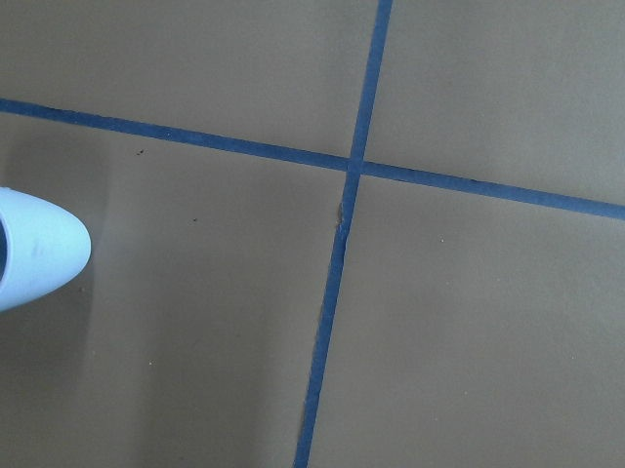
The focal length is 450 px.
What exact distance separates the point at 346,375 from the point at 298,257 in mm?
94

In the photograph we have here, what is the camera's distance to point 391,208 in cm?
33.3

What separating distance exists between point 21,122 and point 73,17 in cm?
8.9

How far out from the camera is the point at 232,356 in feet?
1.097

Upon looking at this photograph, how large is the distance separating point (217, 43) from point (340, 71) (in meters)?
0.094

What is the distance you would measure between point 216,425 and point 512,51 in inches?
13.87

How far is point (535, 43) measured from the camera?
0.331 m

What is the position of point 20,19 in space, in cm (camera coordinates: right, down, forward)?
(-22.2, -16.2, 34.0)

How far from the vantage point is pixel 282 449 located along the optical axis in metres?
0.333

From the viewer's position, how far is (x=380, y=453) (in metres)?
0.331

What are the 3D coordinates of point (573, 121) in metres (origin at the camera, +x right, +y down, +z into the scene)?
(0.191, -0.082, 0.330)

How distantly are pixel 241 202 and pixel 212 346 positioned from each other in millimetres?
109

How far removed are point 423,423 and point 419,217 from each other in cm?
15.1

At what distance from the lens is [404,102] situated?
1.092 ft

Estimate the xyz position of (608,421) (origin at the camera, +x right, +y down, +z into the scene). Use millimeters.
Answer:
(216, 139, 328)

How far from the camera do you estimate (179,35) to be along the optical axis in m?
0.337

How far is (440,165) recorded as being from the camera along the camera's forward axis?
0.332m

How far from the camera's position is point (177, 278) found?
33.6 cm
